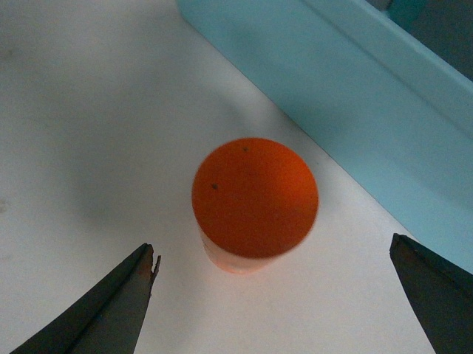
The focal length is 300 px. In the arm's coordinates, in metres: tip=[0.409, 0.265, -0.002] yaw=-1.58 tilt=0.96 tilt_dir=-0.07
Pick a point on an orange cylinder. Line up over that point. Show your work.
Orange cylinder: pixel (255, 197)
Where the gripper would land: (260, 246)
Offset right in the picture ~ -0.002 m
Offset up in the picture ~ 0.016 m
Picture right, in the arm's axes = (cos(yaw), sin(yaw)) = (cos(-1.58), sin(-1.58)) = (-0.009, -1.000)
Picture up, in the arm's axes = (-sin(yaw), cos(yaw)) = (1.000, -0.009)
Move = offset right * picture right + offset up * picture up = -0.002 * (-0.009, -1.000) + 0.016 * (1.000, -0.009) = (0.016, 0.002) m
Target = tip + move = (0.409, 0.265) + (0.016, 0.002) = (0.425, 0.267) m
Distance to move = sqrt(0.016**2 + 0.002**2) = 0.016 m
Lined up already (within 0.02 m)? 0.016 < 0.02, so yes
